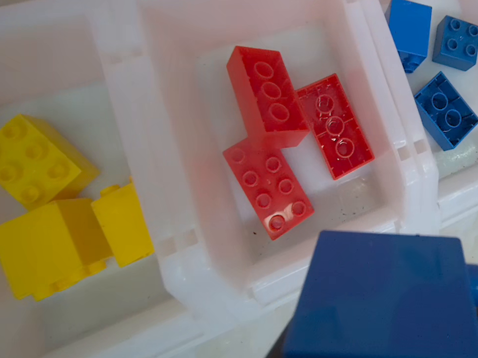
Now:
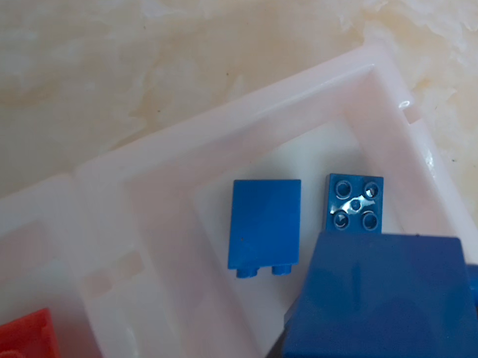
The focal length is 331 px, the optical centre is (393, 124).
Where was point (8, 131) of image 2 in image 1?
out of view
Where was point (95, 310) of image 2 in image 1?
[350, 9]
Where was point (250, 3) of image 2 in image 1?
out of view
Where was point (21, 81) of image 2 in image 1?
out of view
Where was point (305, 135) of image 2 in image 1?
out of view
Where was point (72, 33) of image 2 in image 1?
out of view
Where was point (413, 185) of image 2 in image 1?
out of view
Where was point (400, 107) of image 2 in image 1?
out of view
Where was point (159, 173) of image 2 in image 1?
out of view
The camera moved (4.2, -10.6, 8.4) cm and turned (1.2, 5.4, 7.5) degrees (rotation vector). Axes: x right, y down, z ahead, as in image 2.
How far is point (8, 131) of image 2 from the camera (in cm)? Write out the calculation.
Match in image 1: out of view, so can't triangulate
Depth by eye ~ 16.6 cm
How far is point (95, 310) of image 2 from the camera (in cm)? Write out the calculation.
Match in image 1: (350, 9)
Lens distortion: small, but non-square pixels can throw off triangulation
Depth by eye ~ 10.2 cm
